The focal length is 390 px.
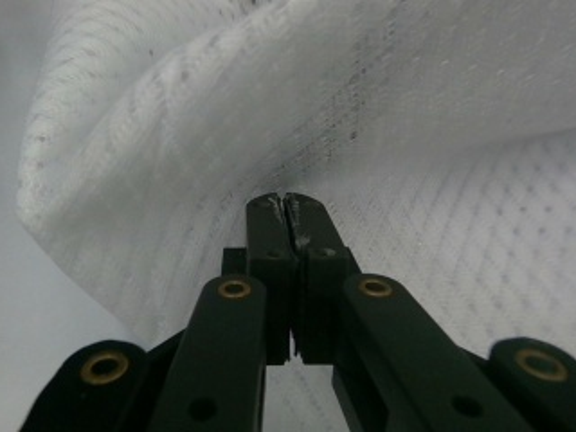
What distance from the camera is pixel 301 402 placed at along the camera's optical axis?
10.2 centimetres

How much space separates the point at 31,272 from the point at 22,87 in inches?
4.05

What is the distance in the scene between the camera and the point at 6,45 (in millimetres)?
200

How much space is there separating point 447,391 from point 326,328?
31 mm

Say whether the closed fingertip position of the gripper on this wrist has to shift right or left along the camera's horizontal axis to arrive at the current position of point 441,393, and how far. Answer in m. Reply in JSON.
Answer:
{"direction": "right", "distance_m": 0.019}

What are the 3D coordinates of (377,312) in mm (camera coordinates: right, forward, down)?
(15, 66, 16)

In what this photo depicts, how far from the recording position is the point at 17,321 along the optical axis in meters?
0.133

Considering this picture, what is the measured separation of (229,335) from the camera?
6.0cm

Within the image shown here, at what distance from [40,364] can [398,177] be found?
0.134 meters

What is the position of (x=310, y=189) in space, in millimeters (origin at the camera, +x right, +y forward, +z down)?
(7, 128, -8)

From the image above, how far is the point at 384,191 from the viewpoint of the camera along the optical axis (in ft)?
0.419

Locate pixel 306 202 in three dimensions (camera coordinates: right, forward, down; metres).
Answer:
(0.005, 0.104, -0.004)

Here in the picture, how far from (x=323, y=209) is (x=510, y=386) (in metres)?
0.055

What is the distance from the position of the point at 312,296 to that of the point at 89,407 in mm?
44

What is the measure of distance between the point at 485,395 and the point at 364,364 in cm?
2.0

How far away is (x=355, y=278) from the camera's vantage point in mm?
75

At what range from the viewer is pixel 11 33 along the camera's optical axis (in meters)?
0.204

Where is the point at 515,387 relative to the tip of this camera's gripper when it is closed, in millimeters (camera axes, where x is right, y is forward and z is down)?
(31, -57, 17)

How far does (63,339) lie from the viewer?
128 millimetres

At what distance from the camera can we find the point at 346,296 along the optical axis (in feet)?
0.231

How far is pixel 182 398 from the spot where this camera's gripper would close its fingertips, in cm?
6.8
